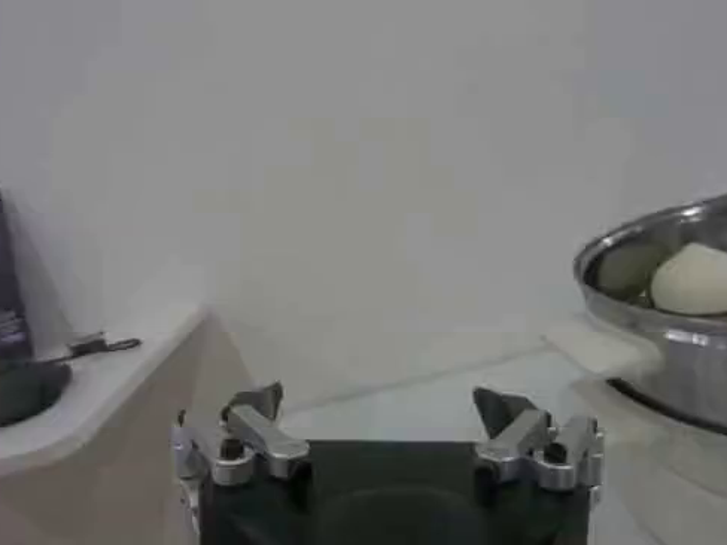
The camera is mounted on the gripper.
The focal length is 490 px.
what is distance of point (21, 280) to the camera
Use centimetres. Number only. 75.6
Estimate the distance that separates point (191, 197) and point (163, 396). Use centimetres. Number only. 32.7
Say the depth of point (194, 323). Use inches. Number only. 27.5
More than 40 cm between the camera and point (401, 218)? Yes.
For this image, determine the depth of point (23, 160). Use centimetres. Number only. 71.4
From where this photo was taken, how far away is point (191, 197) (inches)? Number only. 28.0
